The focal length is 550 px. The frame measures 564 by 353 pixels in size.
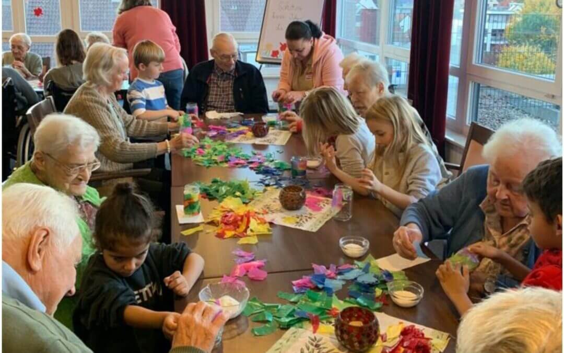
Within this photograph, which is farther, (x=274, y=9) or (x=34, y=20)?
(x=34, y=20)

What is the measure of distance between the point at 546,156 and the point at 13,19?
22.5ft

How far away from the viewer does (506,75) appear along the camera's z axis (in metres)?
3.69

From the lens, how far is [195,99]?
4484mm

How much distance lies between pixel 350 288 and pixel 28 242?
3.01ft

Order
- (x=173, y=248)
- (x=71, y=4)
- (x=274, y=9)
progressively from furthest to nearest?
(x=71, y=4) > (x=274, y=9) > (x=173, y=248)

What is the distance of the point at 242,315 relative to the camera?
1.52m

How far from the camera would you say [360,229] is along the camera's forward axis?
2107 mm

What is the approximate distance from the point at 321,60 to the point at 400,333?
3115 mm

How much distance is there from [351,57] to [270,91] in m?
3.42

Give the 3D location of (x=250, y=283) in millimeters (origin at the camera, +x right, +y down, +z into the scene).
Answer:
(-98, 332, 1699)

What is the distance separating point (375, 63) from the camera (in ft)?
10.6

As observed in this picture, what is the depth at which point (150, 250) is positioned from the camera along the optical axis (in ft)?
6.00

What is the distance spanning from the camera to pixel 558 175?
1382 mm

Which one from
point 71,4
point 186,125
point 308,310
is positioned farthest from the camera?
point 71,4

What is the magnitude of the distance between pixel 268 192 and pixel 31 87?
12.2 ft

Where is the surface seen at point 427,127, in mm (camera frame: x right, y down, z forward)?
(1144, -386, 4293)

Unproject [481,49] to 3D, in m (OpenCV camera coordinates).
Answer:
(1.48, -0.93, 4.03)

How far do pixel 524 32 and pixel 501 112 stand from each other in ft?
2.02

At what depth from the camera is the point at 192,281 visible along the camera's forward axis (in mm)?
1685

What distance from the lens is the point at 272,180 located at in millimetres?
2680

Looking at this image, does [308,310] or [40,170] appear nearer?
[308,310]

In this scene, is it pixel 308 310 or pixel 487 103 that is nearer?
pixel 308 310
